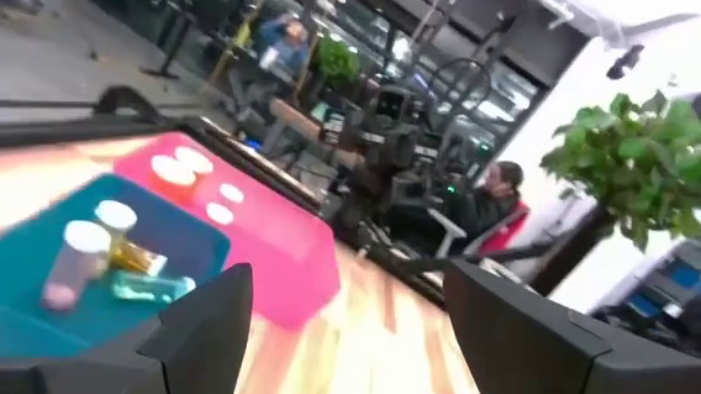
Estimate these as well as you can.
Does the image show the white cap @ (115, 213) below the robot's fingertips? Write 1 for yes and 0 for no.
0
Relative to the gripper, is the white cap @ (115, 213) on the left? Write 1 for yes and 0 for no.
1
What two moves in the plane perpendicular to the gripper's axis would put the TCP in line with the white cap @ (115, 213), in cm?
left by 15.8 centimeters / down by 5.0 centimeters
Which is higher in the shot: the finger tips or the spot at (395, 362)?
the finger tips
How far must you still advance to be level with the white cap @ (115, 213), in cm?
18.5 centimeters
